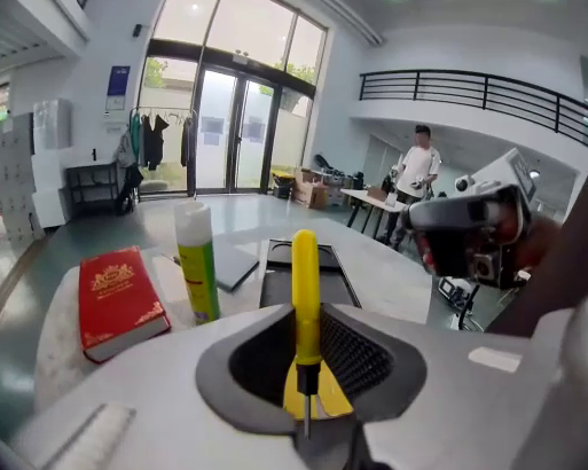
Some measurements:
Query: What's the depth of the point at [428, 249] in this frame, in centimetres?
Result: Looks like 15.6 cm.
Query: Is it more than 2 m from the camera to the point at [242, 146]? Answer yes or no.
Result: Yes
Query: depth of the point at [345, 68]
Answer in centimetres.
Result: The camera is 295.3 cm from the point at [345, 68].
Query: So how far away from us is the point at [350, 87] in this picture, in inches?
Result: The point at [350, 87] sits about 130.1 in away.
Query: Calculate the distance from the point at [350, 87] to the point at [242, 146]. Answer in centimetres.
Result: It comes to 312.6 cm.
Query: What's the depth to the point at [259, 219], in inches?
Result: The point at [259, 219] sits about 104.8 in away.
